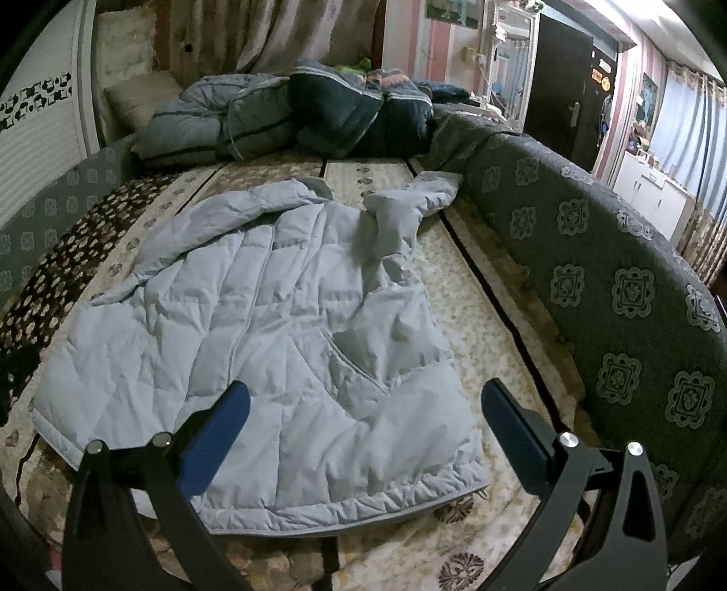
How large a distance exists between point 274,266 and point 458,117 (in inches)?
32.94

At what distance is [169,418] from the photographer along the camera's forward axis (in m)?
0.222

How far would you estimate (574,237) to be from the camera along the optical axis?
14.59 inches

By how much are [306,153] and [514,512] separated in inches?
47.07

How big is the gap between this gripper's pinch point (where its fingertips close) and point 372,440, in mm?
123

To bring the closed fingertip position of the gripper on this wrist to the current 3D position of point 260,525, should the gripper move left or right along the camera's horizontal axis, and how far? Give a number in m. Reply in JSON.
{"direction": "left", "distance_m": 0.083}

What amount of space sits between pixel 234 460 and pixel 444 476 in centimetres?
18.6

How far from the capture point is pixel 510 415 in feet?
0.280

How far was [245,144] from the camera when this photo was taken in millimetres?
947

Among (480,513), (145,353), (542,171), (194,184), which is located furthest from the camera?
(194,184)

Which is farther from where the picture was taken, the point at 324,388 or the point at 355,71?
the point at 355,71

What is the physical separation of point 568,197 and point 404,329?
15.42 inches

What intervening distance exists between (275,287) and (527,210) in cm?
49.9

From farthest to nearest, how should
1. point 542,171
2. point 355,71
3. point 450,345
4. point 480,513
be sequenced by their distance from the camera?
point 355,71 > point 542,171 > point 450,345 > point 480,513

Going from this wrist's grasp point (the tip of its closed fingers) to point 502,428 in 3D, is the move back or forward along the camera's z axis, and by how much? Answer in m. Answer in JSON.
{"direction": "back", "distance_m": 0.039}

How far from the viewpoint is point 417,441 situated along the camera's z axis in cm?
22.0

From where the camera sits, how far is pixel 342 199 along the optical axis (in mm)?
709

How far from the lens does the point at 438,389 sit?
10.27 inches

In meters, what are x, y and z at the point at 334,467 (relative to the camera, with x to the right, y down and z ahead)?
(-0.025, 0.137, 0.200)

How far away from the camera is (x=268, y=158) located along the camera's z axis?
96.7cm

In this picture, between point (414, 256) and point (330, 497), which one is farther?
point (414, 256)

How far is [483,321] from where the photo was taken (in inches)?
16.46

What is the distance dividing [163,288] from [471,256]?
0.575 meters

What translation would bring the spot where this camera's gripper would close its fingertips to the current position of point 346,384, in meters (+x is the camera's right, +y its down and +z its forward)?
(-0.021, 0.054, 0.162)

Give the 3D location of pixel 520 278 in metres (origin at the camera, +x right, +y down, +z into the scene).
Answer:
(0.297, -0.040, 0.472)

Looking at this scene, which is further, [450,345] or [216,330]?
[450,345]

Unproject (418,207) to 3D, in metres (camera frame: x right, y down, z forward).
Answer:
(0.092, -0.156, 0.452)
